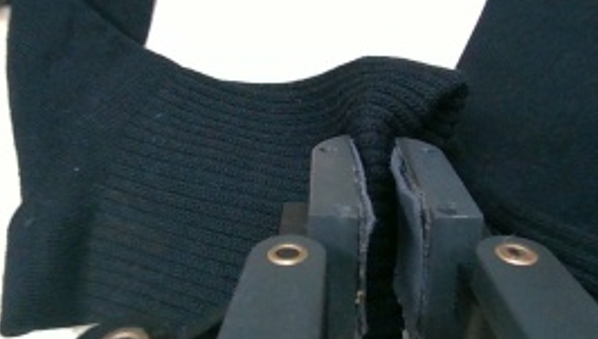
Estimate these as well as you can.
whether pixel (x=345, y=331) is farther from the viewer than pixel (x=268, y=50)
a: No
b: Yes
a
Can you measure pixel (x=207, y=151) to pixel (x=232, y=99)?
1.8 centimetres
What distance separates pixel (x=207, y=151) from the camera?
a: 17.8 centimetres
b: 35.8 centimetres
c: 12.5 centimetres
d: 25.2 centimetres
c
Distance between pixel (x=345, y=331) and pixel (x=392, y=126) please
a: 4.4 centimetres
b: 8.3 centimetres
a
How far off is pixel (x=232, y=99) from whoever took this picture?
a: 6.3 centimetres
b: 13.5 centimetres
b
